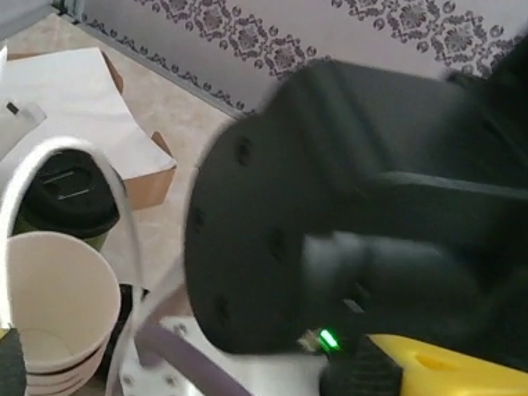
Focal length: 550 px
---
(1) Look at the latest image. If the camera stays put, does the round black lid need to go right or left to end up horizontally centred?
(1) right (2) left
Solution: 1
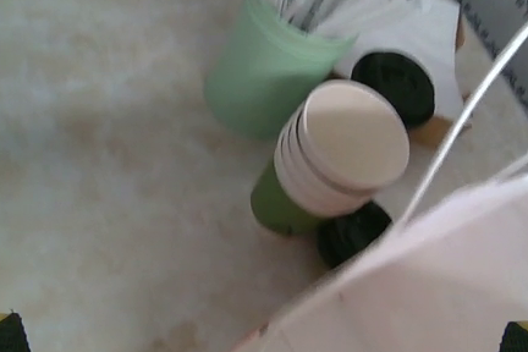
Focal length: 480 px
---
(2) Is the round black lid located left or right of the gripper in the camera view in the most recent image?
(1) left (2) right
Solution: 2
